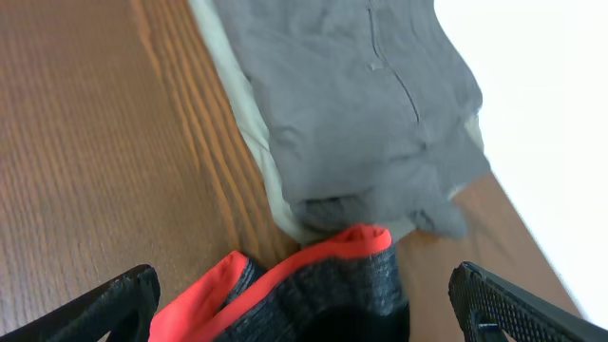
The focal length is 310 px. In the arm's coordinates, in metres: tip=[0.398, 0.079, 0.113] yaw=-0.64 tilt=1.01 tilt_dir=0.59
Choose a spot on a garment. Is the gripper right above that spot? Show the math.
Garment: at (330, 290)
Where the gripper would land: (217, 302)
Error right in the picture: about 0.061 m
Error up in the picture: about 0.008 m
Picture right, in the arm's axes = (cos(yaw), sin(yaw)) = (cos(-0.64), sin(-0.64)) = (0.802, -0.597)
Picture up, in the arm's axes = (-sin(yaw), cos(yaw)) = (0.597, 0.802)
Move = error right * picture right + error up * picture up = 0.061 * (0.802, -0.597) + 0.008 * (0.597, 0.802) = (0.054, -0.030) m
New position = tip + move = (0.398, 0.079) + (0.054, -0.030) = (0.452, 0.049) m
Length of the move = sqrt(0.054^2 + (-0.030)^2) = 0.062 m
Lined up (within 0.02 m)? 0.062 >= 0.02, so no
